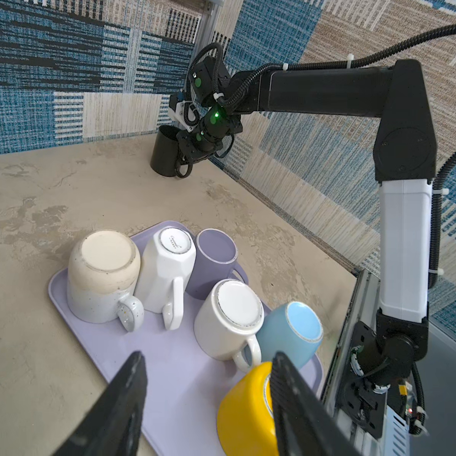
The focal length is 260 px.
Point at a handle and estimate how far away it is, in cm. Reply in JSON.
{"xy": [173, 309], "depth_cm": 34.9}
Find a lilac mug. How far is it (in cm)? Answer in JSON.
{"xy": [216, 255], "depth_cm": 40.7}
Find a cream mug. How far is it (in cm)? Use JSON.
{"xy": [105, 262], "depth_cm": 31.7}
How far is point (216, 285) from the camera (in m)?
0.375
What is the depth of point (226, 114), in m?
0.475
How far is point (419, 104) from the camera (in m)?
0.297
